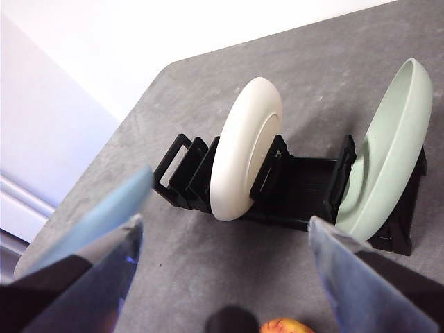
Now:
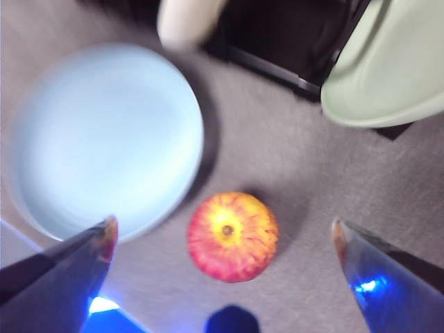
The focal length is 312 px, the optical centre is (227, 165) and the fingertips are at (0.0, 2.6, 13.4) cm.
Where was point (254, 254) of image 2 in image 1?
out of view
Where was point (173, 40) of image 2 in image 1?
[221, 220]
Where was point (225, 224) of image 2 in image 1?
out of view
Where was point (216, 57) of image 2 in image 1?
[261, 223]
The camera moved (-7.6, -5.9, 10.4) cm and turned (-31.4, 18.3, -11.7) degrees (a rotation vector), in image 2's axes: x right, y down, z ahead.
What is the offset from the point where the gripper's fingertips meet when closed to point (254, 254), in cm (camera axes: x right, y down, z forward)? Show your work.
Same point in image 1: out of view, so can't triangulate
Depth ≈ 21.7 cm
Right of the camera = (x - centre x) × depth / focal length = (254 - 227) × 21.7 / 312 = 1.9 cm
Down from the camera = (y - centre y) × depth / focal length = (254 - 165) × 21.7 / 312 = 6.2 cm
From the fingertips = (right, down, depth) - fingertips = (1.9, 6.2, 21.7) - (0.0, 2.6, 13.4) = (1.9, 3.6, 8.3) cm
Is that point where the fingertips would close? no
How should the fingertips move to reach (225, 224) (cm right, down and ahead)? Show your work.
Same point in image 1: out of view, so can't triangulate
Depth ≈ 22.9 cm
Right of the camera = (x - centre x) × depth / focal length = (225 - 227) × 22.9 / 312 = -0.1 cm
Down from the camera = (y - centre y) × depth / focal length = (224 - 165) × 22.9 / 312 = 4.3 cm
From the fingertips = (right, down, depth) - fingertips = (-0.1, 4.3, 22.9) - (0.0, 2.6, 13.4) = (-0.1, 1.7, 9.5) cm
Is that point where the fingertips would close? no
